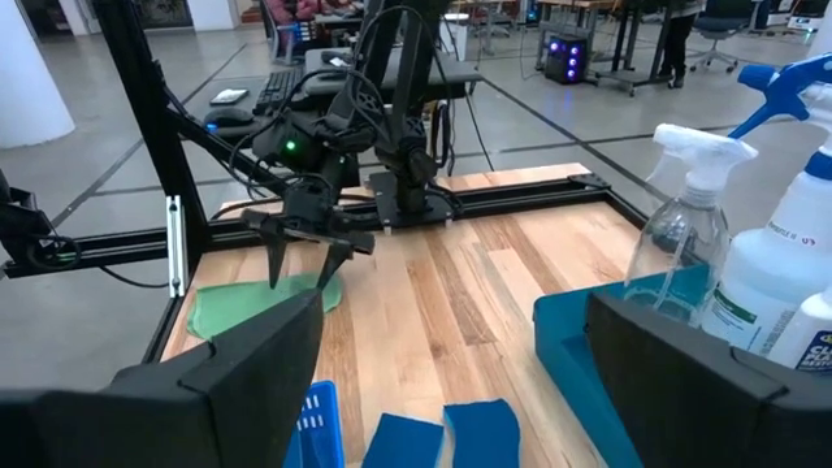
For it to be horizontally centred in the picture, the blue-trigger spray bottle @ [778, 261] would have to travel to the left.
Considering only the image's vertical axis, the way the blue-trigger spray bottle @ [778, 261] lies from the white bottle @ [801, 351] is up.
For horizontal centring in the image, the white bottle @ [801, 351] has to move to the left.
